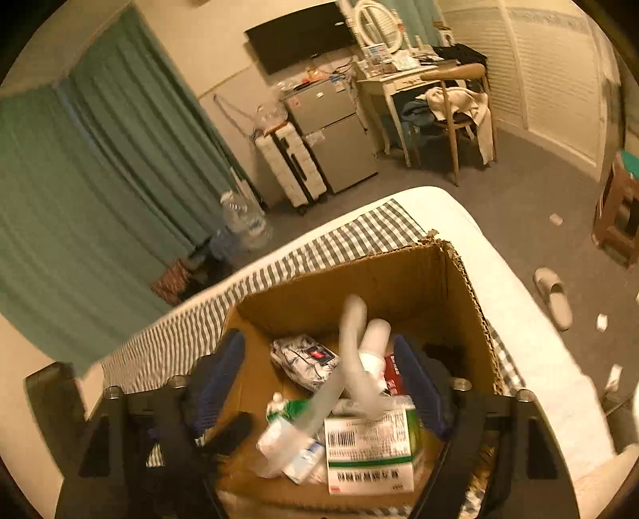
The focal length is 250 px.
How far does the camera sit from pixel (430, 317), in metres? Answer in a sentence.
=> Pixel (430, 317) has a depth from the camera of 0.312 metres.
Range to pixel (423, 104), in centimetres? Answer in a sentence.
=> Pixel (423, 104) sits 109.9 centimetres from the camera.
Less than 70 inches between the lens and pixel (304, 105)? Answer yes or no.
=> Yes.
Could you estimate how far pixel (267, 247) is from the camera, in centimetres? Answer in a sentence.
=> Measured from the camera, pixel (267, 247) is 167.5 centimetres away.
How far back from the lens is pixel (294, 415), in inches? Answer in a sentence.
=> From where the picture was taken, pixel (294, 415) is about 9.5 inches away.
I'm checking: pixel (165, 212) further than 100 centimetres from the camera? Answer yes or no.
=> Yes.
